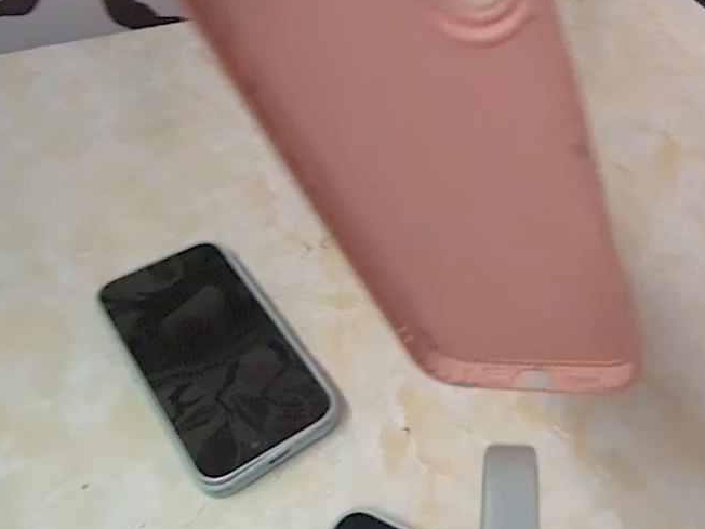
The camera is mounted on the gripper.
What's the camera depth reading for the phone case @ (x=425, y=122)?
17 cm
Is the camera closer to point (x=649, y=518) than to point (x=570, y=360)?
No
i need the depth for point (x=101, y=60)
64 cm
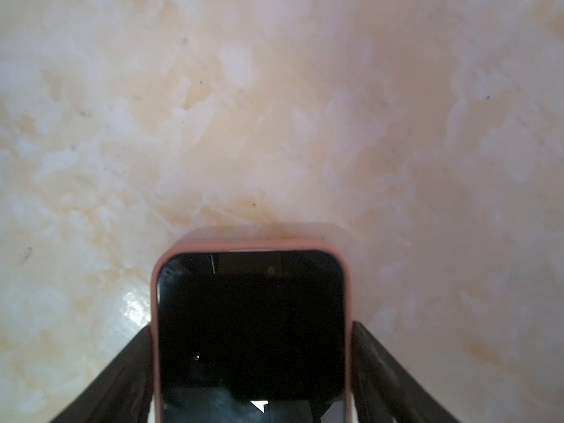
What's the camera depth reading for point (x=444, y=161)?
11 cm
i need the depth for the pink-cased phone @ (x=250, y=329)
8 cm
